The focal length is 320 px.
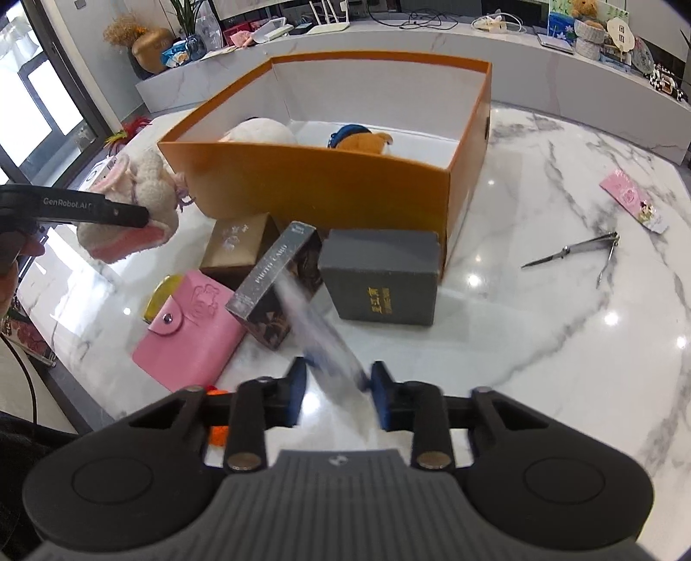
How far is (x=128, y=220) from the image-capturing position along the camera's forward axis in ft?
0.69

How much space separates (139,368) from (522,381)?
33.7 centimetres

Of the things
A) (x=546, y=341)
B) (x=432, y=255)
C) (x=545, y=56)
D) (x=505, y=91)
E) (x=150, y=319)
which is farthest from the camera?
(x=505, y=91)

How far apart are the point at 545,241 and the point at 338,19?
159.0 centimetres

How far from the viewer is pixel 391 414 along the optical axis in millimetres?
88

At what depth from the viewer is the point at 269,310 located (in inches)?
8.90

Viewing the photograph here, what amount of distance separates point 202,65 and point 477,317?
206.8 cm

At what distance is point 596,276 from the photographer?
0.745 feet

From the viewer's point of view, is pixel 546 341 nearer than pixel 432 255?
No

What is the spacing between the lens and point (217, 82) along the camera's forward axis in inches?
61.19

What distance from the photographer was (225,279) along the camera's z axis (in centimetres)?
27.0

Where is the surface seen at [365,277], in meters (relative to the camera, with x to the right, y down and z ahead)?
(0.015, -0.008, 0.196)

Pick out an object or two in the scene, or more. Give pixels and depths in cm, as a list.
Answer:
- blurred packet (322, 332): 14.2 cm

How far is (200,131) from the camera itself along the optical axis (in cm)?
31.5

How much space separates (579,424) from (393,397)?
0.19 meters

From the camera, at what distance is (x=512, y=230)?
27.0cm

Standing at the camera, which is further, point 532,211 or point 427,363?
point 532,211

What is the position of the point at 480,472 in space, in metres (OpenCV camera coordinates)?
(0.027, 0.035, 0.051)
